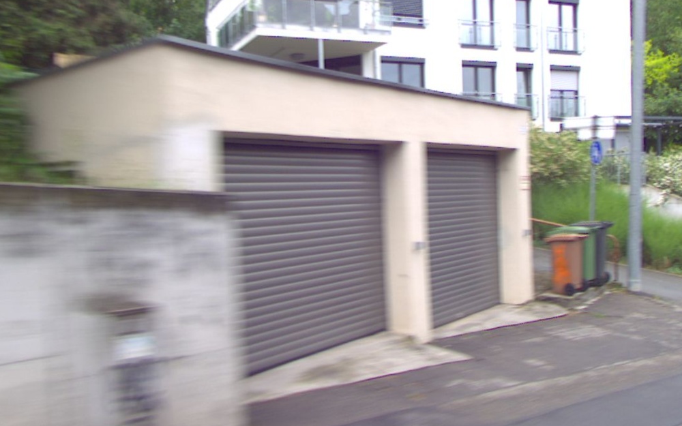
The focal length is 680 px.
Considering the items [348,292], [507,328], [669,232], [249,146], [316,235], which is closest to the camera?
[249,146]

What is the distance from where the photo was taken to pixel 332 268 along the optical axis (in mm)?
6947

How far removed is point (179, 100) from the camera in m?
5.03

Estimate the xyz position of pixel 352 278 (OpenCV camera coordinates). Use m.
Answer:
(0.11, 0.67, 7.22)

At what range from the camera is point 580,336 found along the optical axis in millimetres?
8495

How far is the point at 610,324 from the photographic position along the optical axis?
9427 mm

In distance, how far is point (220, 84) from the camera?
5370mm

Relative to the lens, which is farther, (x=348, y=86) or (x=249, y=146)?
(x=348, y=86)

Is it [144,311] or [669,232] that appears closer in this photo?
[144,311]

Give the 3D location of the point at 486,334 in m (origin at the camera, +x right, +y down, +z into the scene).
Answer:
(1.81, 1.46, 8.42)

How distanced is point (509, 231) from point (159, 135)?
6.68 metres

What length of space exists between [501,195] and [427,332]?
323cm

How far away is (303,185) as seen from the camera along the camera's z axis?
6.61 metres

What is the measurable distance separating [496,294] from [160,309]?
708 centimetres

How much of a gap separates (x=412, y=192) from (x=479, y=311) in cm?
274

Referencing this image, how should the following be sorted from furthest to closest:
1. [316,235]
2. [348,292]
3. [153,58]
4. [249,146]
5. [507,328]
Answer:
1. [507,328]
2. [348,292]
3. [316,235]
4. [249,146]
5. [153,58]

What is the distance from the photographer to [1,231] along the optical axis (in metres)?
3.47

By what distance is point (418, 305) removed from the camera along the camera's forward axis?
25.5ft

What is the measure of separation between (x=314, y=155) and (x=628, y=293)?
7404 millimetres

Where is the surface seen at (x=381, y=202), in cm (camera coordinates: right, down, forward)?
(46, -11, 771)

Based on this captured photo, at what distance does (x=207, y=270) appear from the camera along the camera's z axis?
167 inches

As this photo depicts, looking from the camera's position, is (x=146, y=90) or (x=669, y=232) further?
(x=669, y=232)

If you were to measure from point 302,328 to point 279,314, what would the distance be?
359mm
